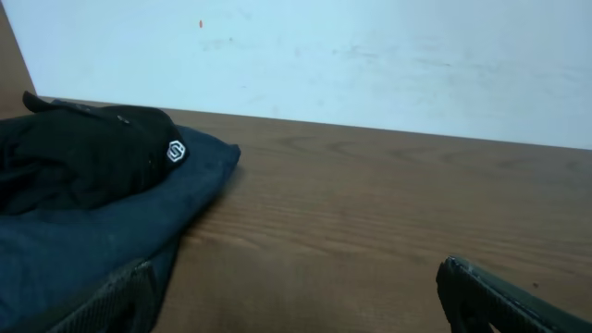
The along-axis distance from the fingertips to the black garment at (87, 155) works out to 143 mm.
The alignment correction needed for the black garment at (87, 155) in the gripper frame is 166 mm left and 23 mm down.
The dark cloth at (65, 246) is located 192 mm from the end effector's fingertips.
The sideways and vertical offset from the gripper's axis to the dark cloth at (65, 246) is 158 mm left and 66 mm down.
